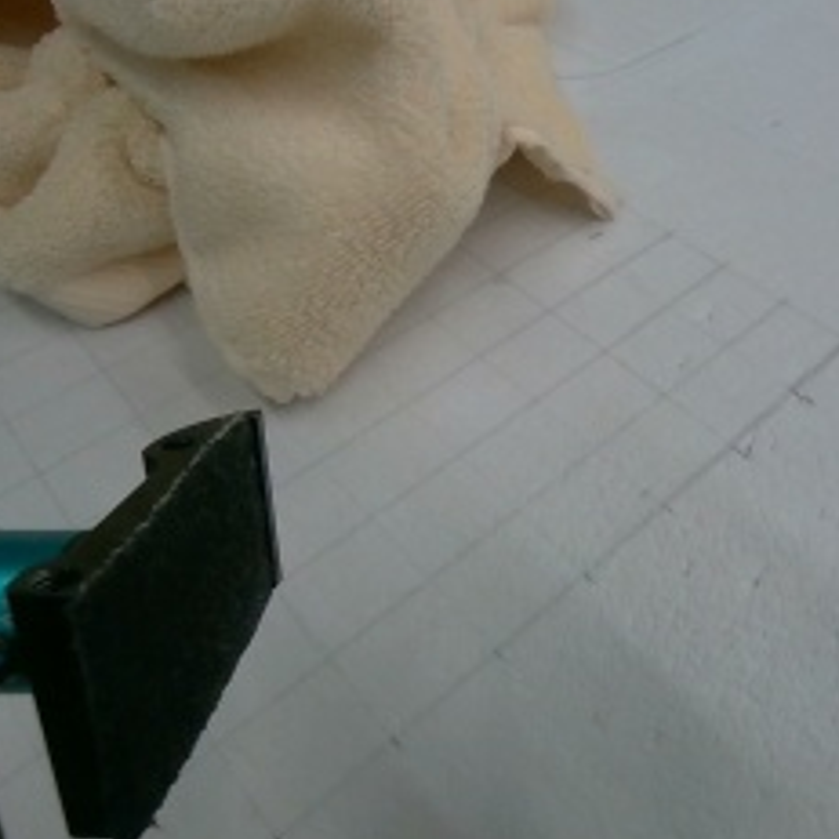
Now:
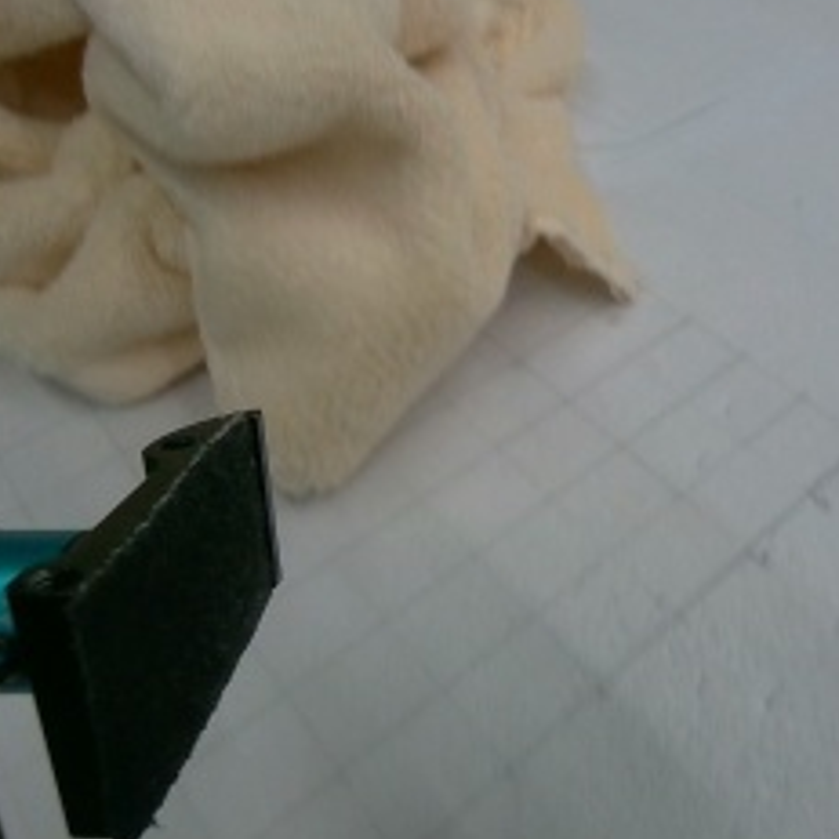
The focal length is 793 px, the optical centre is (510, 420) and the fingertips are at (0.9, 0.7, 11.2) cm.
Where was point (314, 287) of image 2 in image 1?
[291, 182]
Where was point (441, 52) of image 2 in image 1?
out of view
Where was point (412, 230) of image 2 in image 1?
[387, 122]
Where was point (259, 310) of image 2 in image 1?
[237, 207]
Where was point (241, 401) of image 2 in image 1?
[222, 306]
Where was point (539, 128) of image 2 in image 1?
[516, 50]
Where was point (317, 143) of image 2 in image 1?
[290, 36]
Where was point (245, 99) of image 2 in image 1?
out of view
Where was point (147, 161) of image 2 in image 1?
[118, 71]
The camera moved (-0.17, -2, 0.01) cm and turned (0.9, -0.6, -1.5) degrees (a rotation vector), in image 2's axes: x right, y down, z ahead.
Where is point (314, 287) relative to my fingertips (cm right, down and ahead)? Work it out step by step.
Match in image 1: (291, 182)
Lens distortion: small
Without the rotation = (291, 182) rotated by (-0.9, 0.6, 1.5) degrees = (307, 191)
Shift in y = 191 - 287 = -96 px
Pixels from centre = 191 - 420 = -229 px
Depth = (focal length * move down - pixels from centre * move ahead) / shift = (793 * (-2) - (-229) * 0.01) / (-96) = (-1586 - (-2.29)) / (-96) = -1583.71 / (-96) = 16.5 cm
Right of the camera = (x - centre x) * depth / focal length = (314 - 510) * 16.5 / 793 = -4.1 cm
Down from the camera = (y - centre y) * depth / focal length = (287 - 420) * 16.5 / 793 = -2.8 cm
From the fingertips = (right, down, depth) - fingertips = (-4.1, -2.8, 16.5) - (0.9, 0.7, 11.2) = (-5.0, -3.5, 5.3) cm
Between the fingers? no
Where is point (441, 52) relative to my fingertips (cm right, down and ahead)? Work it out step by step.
Match in image 1: out of view, so can't triangulate
Estimated depth: about 19.8 cm
Right of the camera = (x - centre x) * depth / focal length = (441 - 510) * 19.8 / 793 = -1.7 cm
Down from the camera = (y - centre y) * depth / focal length = (52 - 420) * 19.8 / 793 = -9.2 cm
From the fingertips = (right, down, depth) - fingertips = (-1.7, -9.2, 19.8) - (0.9, 0.7, 11.2) = (-2.6, -9.9, 8.6) cm
Between the fingers? no
